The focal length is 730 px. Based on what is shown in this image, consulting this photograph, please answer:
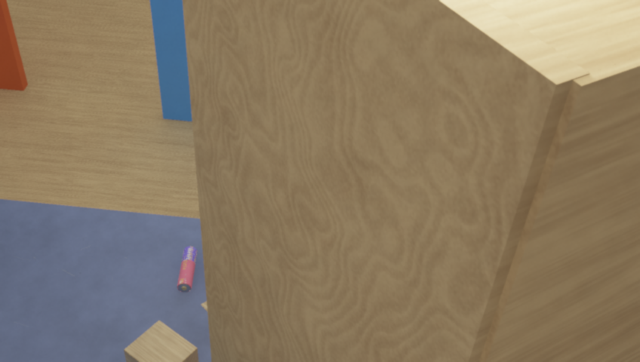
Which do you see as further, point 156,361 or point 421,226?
point 156,361

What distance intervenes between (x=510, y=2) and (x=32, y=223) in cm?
90.7

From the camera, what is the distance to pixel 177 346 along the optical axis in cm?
84.6

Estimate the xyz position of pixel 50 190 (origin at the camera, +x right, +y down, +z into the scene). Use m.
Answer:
(-0.761, 0.027, 2.074)

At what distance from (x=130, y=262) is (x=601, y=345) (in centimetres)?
72.1

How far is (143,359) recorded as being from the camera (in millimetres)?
830

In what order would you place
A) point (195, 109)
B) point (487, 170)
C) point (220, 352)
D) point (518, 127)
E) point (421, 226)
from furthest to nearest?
point (220, 352), point (195, 109), point (421, 226), point (487, 170), point (518, 127)

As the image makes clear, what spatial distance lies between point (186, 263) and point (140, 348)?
14.8 cm

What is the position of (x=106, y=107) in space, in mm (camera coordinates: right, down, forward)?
(-694, -239, 2379)

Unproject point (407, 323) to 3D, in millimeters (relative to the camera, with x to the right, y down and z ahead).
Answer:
(42, 68, 350)

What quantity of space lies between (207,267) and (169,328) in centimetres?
24.1

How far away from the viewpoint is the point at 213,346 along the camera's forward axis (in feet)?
2.42

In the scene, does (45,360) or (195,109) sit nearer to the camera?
(195,109)

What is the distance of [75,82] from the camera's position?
2.47m

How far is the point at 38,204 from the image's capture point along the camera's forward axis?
105.3 cm

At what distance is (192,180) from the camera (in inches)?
84.09

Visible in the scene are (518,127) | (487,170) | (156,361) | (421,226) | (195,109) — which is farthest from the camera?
(156,361)

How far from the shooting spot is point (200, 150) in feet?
1.85

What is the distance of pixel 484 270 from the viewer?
0.28m

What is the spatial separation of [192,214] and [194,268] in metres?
1.08

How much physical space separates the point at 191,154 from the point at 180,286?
1319 millimetres

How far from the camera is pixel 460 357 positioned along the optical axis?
316mm

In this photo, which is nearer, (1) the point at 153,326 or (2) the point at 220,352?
(2) the point at 220,352
